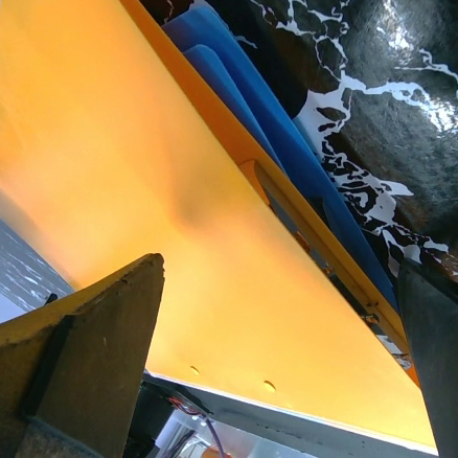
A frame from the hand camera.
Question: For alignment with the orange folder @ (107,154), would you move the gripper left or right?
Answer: left

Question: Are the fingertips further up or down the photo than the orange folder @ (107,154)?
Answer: Down.

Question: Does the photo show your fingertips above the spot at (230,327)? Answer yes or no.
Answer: Yes.

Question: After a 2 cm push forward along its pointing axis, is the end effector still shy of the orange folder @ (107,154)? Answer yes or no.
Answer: Yes.

